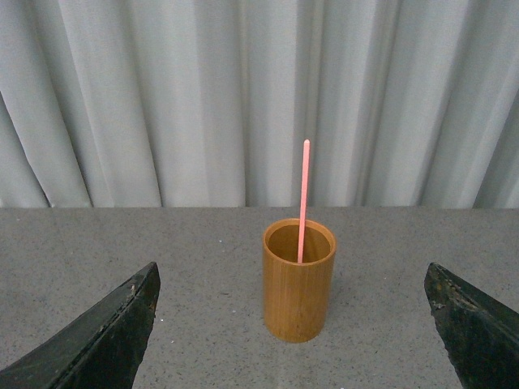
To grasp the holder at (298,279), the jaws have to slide right.
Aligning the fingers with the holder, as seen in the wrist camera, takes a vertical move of 17.1 cm down.
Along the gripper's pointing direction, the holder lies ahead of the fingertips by 17.1 cm.
